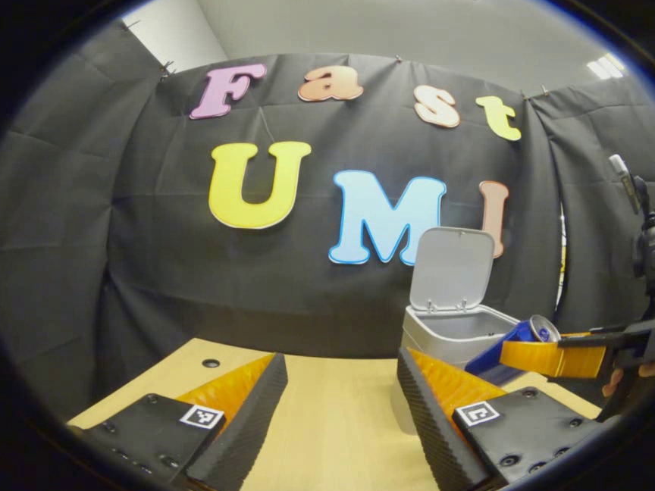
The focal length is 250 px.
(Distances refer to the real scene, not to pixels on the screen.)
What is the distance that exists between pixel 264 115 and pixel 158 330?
106.4 centimetres

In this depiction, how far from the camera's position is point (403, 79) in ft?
2.52

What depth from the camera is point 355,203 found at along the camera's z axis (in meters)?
0.75

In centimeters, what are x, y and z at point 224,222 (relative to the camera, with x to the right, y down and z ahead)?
(-34.6, -8.8, 75.6)

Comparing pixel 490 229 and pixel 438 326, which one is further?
pixel 490 229

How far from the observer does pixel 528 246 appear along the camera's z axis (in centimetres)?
76.7

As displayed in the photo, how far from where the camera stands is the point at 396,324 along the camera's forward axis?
76.9 cm

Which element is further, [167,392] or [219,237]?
[219,237]

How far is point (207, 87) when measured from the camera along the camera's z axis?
768 mm

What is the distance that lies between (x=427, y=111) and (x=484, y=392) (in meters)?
1.02

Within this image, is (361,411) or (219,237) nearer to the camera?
(361,411)

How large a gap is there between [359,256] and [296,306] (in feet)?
0.91

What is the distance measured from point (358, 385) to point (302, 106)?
108.1cm

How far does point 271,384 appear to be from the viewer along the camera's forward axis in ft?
0.37

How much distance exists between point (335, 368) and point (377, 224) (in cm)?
54.6

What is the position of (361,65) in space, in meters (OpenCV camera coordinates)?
(0.138, -0.884, 0.764)

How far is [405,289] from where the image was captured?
2.505 feet

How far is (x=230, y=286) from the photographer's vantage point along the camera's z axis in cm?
76.5

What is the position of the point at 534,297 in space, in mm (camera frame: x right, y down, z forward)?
(909, 260, 758)

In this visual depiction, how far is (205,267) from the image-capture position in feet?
2.51

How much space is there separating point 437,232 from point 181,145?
3.188 ft
